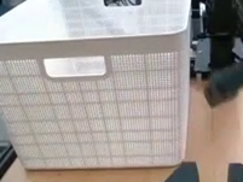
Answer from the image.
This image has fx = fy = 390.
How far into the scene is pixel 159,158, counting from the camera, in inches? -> 22.4
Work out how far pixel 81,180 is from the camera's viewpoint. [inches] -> 23.2
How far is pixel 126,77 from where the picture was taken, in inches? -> 20.1
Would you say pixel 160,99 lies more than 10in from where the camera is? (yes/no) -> Yes.
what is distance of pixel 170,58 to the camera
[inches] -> 19.0
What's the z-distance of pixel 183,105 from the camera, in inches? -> 21.1
